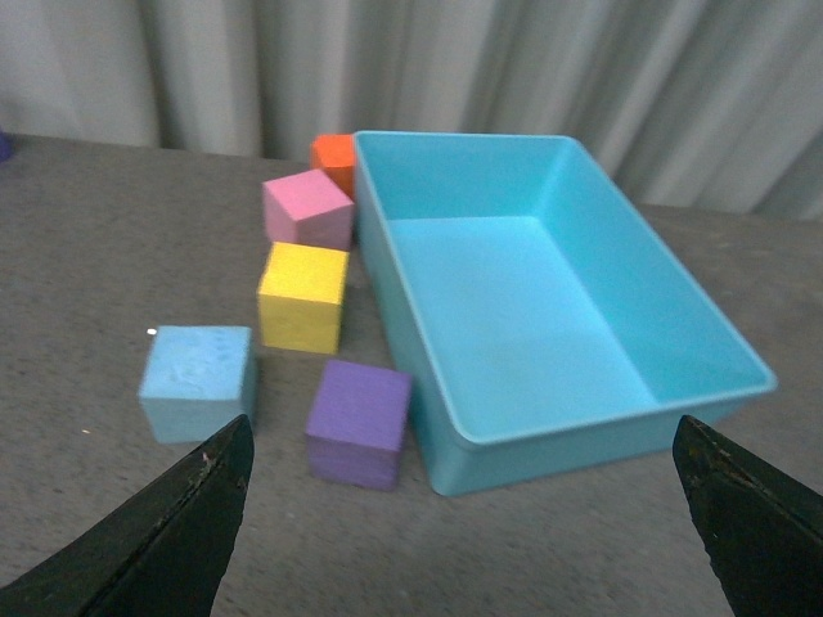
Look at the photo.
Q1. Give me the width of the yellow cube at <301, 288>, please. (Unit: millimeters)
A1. 60 mm.

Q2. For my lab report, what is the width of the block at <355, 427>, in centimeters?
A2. 5.7 cm.

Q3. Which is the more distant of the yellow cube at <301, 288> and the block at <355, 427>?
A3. The yellow cube.

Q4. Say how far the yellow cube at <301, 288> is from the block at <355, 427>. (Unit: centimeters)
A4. 11.7 cm.

